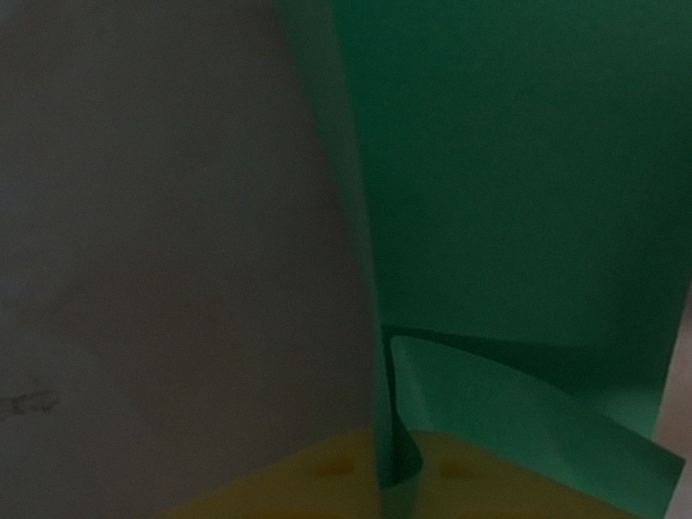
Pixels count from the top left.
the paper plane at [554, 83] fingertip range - 0.052 meters
